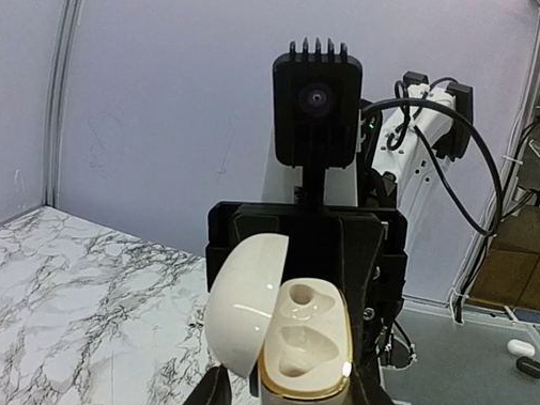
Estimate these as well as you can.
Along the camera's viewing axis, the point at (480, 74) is 23.4 inches out.
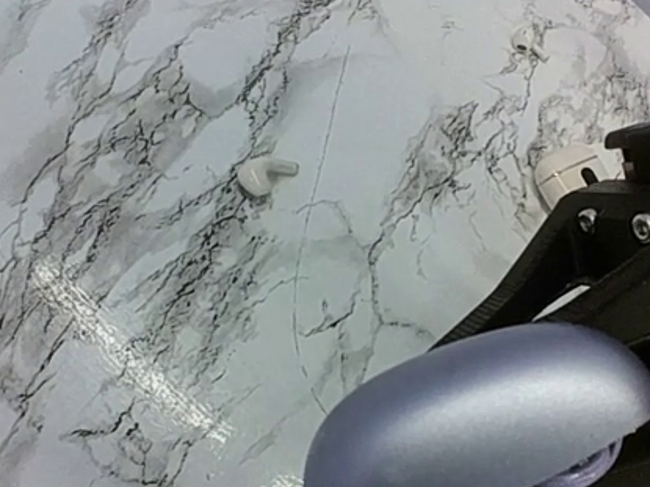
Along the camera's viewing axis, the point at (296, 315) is 9.4 inches out.
